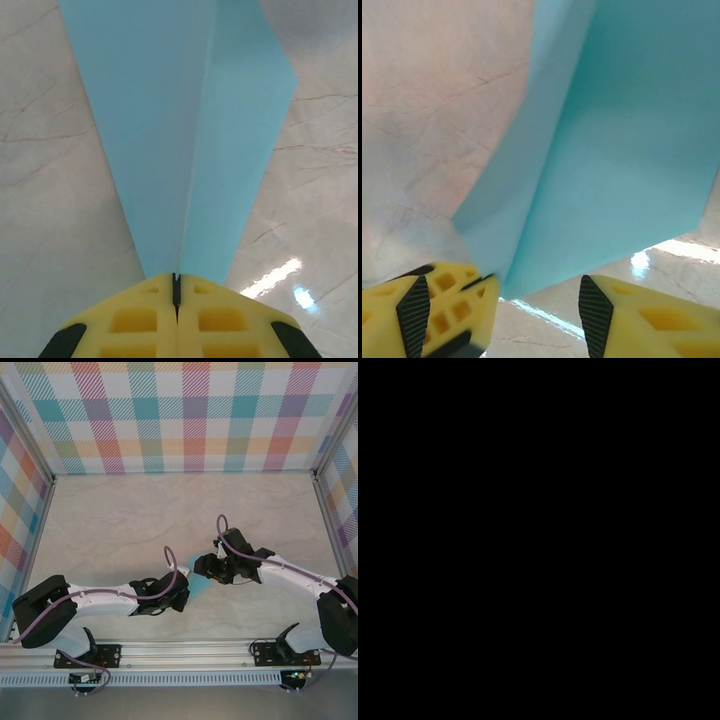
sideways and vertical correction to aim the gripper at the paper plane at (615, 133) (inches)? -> 2.1 right, then 1.2 up
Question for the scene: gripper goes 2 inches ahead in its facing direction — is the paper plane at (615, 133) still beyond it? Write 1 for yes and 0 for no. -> 1
